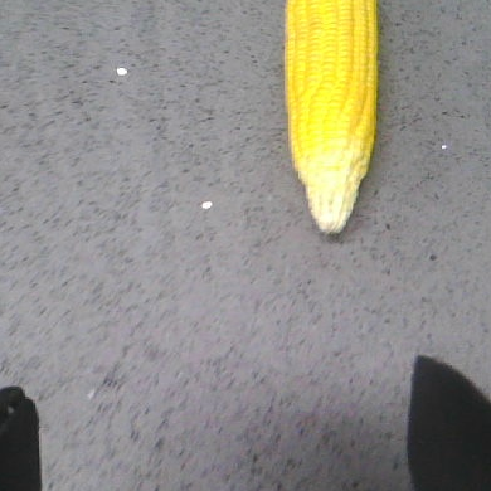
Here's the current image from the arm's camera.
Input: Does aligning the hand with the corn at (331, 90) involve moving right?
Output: yes
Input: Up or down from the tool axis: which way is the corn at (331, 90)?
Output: up
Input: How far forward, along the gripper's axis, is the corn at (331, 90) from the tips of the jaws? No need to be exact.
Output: ~22 cm
